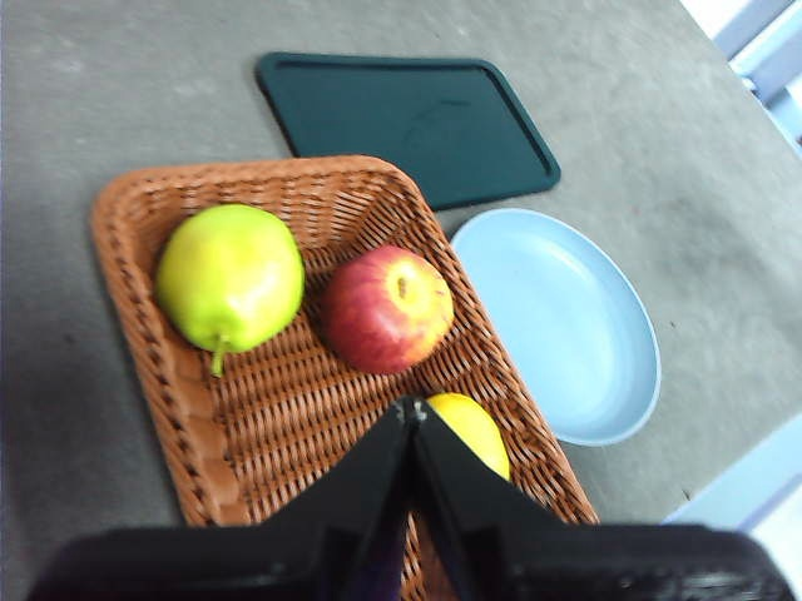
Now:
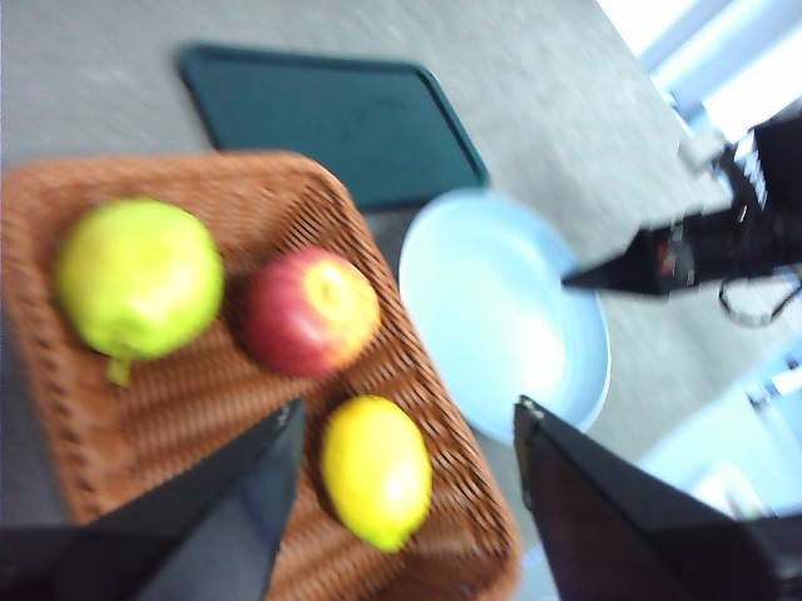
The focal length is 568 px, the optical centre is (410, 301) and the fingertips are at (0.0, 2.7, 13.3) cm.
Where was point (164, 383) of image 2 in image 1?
[254, 376]
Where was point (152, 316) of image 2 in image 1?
[245, 312]
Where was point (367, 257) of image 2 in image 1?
[441, 254]
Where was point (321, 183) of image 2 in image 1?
[394, 183]
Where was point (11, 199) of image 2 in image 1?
[115, 206]
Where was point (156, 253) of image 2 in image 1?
[247, 254]
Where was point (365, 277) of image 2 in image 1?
[439, 273]
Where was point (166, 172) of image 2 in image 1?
[250, 177]
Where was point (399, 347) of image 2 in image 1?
[474, 342]
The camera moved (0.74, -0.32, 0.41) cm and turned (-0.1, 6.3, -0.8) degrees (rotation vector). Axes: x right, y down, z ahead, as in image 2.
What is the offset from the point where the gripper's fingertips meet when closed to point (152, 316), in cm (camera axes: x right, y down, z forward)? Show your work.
In image 1: (245, 312)
Lens distortion: small, but there's too little parallax to triangulate reliably
Depth ≈ 25.8 cm
Right of the camera = (x - centre x) * depth / focal length = (152 - 410) * 25.8 / 568 = -11.7 cm
Down from the camera = (y - centre y) * depth / focal length = (316 - 301) * 25.8 / 568 = 0.7 cm
From the fingertips = (right, down, depth) - fingertips = (-11.7, 0.7, 25.8) - (0.0, 2.7, 13.3) = (-11.7, -2.0, 12.5) cm
If I closed now, would that point be between the fingertips? no
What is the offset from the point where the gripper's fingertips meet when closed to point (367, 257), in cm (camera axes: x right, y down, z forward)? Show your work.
In image 1: (441, 254)
Lens distortion: small
Corrected for the turn = (441, 254) rotated by (0.1, -6.3, 0.8) degrees = (379, 253)
Disparity in x = 379 - 367 = 12 px
Pixels from centre = 379 - 410 = -31 px
Depth = (focal length * move right - pixels from centre * move ahead) / disparity = (568 * 0.74 - (-31) * 0.41) / 12 = (420.32 - (-12.71)) / 12 = 433.03 / 12 = 36.1 cm
Right of the camera = (x - centre x) * depth / focal length = (367 - 410) * 36.1 / 568 = -2.7 cm
Down from the camera = (y - centre y) * depth / focal length = (257 - 301) * 36.1 / 568 = -2.8 cm
From the fingertips = (right, down, depth) - fingertips = (-2.7, -2.8, 36.1) - (0.0, 2.7, 13.3) = (-2.7, -5.5, 22.8) cm
If I closed now, would that point be between the fingertips? no
